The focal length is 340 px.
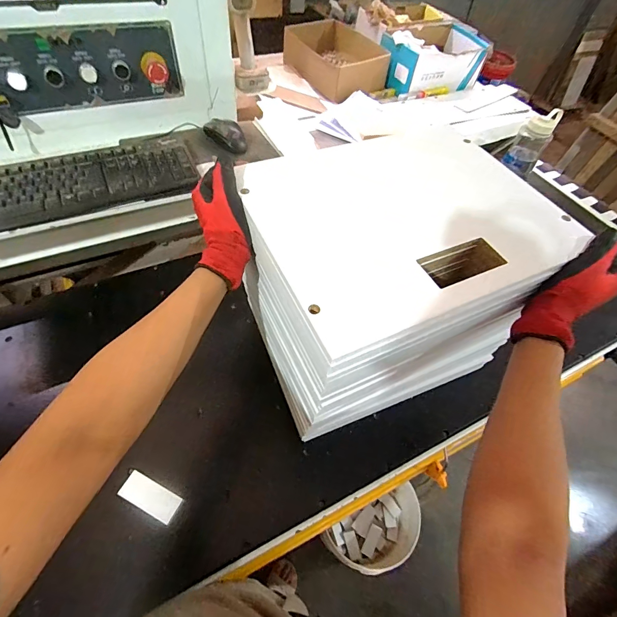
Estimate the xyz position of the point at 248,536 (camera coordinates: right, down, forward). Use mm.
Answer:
(-93, 355, 536)

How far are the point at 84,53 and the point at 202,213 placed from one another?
0.450 metres

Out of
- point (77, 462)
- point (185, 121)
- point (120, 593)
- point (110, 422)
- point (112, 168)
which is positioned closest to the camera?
point (77, 462)

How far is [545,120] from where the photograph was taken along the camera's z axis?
3.105 ft

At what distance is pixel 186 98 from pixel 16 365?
2.047 feet

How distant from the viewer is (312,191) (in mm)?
450

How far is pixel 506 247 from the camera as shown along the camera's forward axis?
1.320ft

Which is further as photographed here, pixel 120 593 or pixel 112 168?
pixel 112 168

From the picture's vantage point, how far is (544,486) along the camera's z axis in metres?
0.323

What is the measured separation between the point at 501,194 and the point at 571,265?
12.9cm

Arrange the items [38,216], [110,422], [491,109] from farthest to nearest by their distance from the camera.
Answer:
[491,109]
[38,216]
[110,422]

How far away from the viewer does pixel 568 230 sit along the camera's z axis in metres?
0.432

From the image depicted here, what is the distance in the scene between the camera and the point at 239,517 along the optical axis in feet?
1.806

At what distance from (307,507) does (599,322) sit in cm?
91.8

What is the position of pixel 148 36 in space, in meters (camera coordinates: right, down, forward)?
(-0.289, -0.492, 0.622)

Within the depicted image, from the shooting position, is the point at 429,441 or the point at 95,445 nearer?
the point at 95,445

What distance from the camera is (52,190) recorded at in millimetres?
562

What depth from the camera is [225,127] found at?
69.0 centimetres

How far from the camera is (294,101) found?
0.965m

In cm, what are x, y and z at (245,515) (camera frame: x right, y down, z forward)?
(-10.1, 33.1, 55.2)

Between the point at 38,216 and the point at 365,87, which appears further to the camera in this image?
the point at 365,87

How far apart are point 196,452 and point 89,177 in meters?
0.505

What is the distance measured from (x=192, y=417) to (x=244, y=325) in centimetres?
19.8
